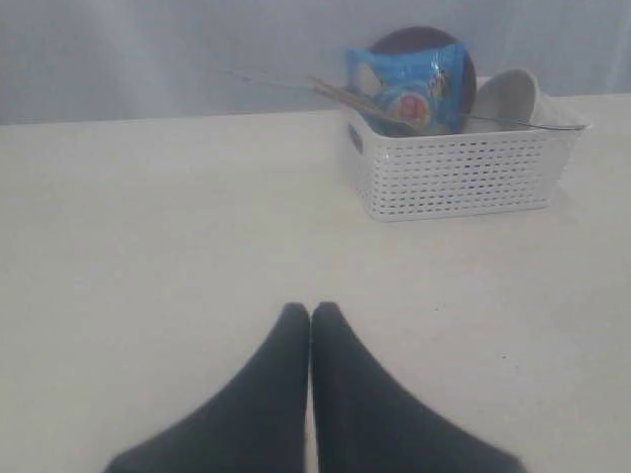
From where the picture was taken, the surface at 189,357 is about 331 mm away.
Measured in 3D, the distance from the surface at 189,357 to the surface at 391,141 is 228 mm.
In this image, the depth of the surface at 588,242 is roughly 460 mm.
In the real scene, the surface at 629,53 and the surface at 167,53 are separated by 682 mm, point to point.
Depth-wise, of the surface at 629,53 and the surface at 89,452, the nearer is the surface at 89,452.
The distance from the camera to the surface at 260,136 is 611 mm.
